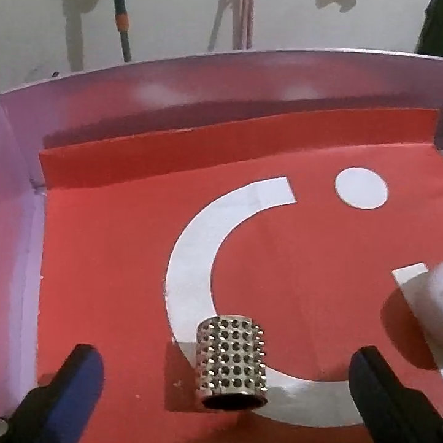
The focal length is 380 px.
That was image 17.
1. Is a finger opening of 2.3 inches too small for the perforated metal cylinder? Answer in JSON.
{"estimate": false}
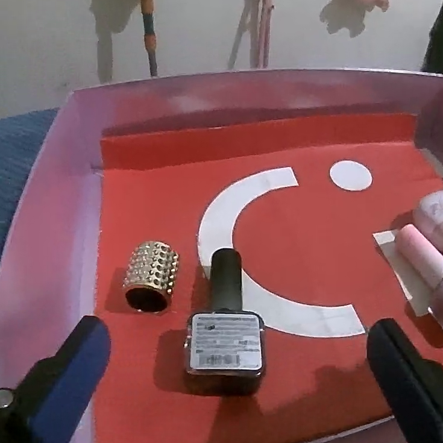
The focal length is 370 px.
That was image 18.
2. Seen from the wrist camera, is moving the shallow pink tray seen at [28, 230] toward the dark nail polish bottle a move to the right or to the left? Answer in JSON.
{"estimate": "right"}
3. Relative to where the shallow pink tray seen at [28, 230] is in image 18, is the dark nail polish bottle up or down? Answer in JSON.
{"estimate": "down"}
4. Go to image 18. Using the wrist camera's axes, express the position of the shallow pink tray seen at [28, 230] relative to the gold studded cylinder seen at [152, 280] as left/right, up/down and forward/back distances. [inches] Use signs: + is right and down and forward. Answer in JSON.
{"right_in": -2, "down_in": -1, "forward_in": -1}
